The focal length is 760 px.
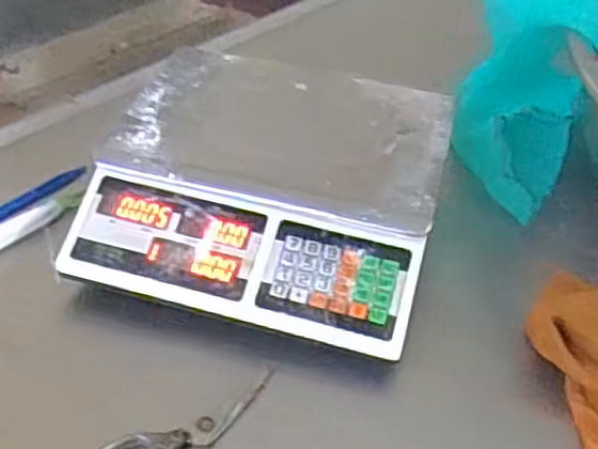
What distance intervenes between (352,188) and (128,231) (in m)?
0.209

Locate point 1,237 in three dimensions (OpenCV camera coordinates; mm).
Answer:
(-291, 13, 742)

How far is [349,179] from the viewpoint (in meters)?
0.700

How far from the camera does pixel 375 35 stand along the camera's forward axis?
117.3 centimetres

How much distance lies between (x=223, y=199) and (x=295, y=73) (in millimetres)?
215

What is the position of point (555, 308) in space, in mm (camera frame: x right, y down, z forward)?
(228, 74, 673)

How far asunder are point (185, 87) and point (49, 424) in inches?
14.38

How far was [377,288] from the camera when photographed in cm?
66.1

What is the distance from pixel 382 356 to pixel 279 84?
0.332m

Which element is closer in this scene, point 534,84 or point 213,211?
point 213,211

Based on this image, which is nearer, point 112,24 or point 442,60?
point 442,60

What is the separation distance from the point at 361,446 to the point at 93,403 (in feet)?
0.879

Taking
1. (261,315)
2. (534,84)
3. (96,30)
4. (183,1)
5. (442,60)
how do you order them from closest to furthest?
1. (261,315)
2. (534,84)
3. (442,60)
4. (96,30)
5. (183,1)

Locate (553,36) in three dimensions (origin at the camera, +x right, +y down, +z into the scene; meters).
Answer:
(0.292, -0.215, 0.869)

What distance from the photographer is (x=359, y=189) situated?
2.267 ft

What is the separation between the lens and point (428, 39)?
46.26 inches

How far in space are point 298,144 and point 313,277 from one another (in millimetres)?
145

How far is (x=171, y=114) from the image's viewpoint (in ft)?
2.484

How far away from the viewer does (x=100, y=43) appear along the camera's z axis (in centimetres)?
248.4

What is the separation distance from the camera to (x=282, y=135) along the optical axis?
75.0 cm

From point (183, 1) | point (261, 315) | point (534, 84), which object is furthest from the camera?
point (183, 1)

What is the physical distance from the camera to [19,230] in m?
0.753

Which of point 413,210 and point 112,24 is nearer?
point 413,210
